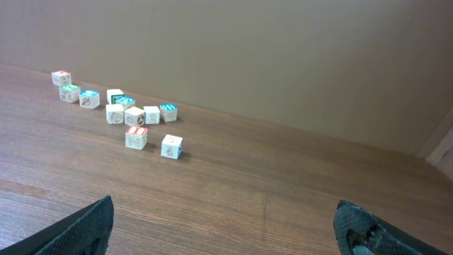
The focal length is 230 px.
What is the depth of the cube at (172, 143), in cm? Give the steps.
Real size ≈ 3.8 cm
Endpoints: (169, 157), (174, 136)
Size in the image = √((174 - 169)² + (157 - 136)²) = 22 px
Depth = focal length × real size / size in the image = 230 × 3.8 / 22 = 39.7 cm
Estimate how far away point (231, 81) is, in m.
0.60
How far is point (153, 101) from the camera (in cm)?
60.7
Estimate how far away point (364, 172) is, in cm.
49.7
